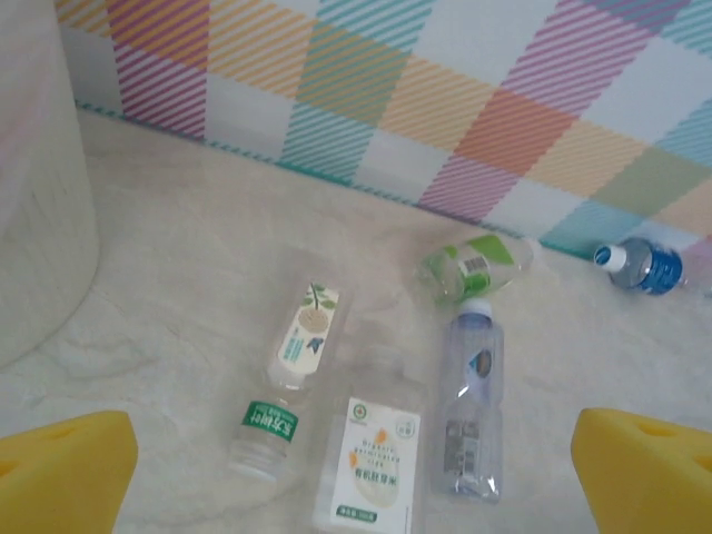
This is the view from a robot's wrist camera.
To end up at the green crushed bottle at <473, 267>, should the slim bottle at <284, 378> be nudged left or right? Right
For reaching the green crushed bottle at <473, 267>, does the blue-cap bottle at <470, 412> go up or down in the picture? Up
Is the gap between the gripper fingertips and the flat white-label bottle at <367, 473> at most 11cm, measured in a straight line? No
Which lateral direction should the end effector move to get clear of the blue-cap bottle at <470, 412>? Left
Up or down: where is the slim bottle at <284, 378> in the image relative to the flat white-label bottle at <367, 473>? Up
